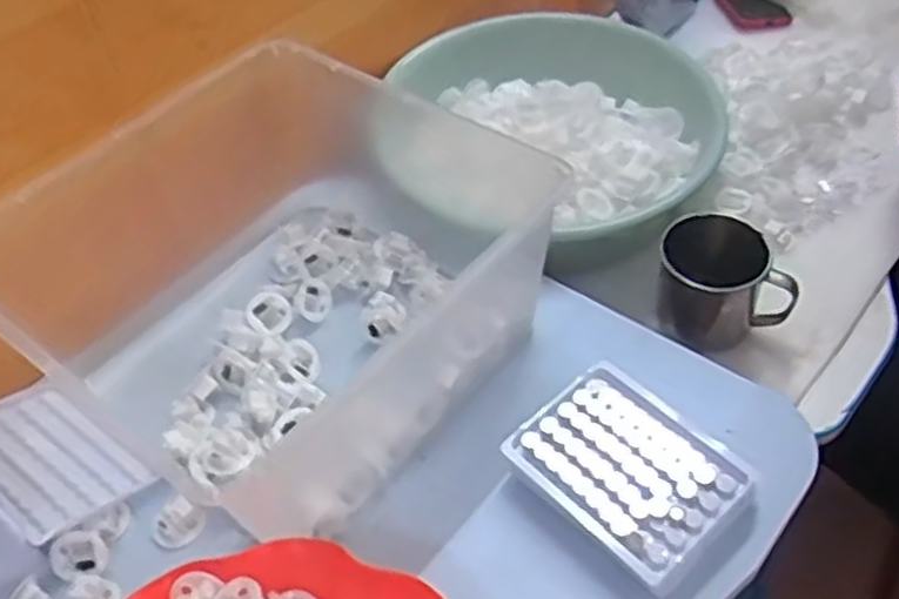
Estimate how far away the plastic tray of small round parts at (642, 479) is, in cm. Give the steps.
Endpoints: (550, 400), (713, 541)
Real size ~ 13.4 cm
Apparent size = sqrt((713 - 550)**2 + (541 - 400)**2) = 216 px
Focal length ~ 880 px
Depth = focal length * real size / apparent size = 880 * 13.4 / 216 = 54.6 cm
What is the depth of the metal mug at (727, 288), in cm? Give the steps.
Endpoints: (659, 284), (798, 284)
Real size ~ 11.2 cm
Apparent size = 798 - 659 = 139 px
Depth = focal length * real size / apparent size = 880 * 11.2 / 139 = 70.9 cm
